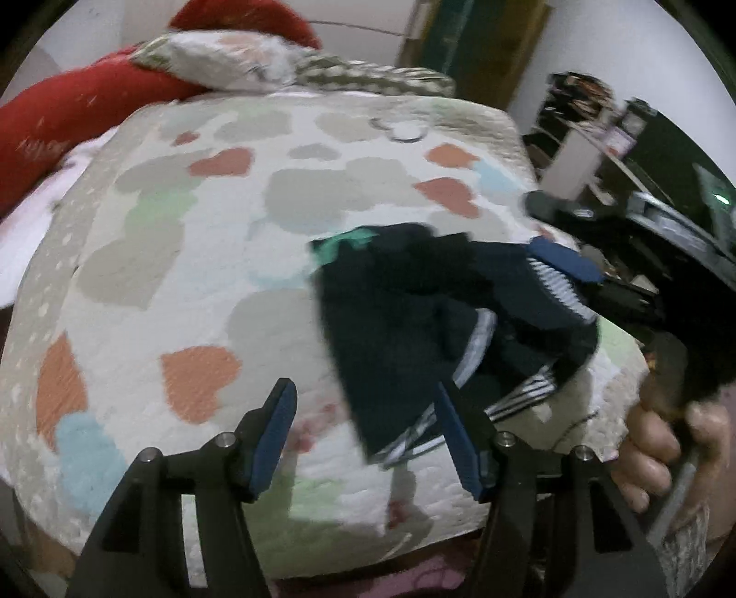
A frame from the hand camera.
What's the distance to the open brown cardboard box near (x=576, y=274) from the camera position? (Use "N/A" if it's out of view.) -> N/A
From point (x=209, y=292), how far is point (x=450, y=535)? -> 0.255 meters
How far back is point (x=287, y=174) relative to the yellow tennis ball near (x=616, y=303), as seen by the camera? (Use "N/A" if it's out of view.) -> N/A
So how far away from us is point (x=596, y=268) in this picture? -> 0.152 meters
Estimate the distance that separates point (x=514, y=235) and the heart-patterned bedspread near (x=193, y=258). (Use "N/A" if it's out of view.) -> 0.372 meters
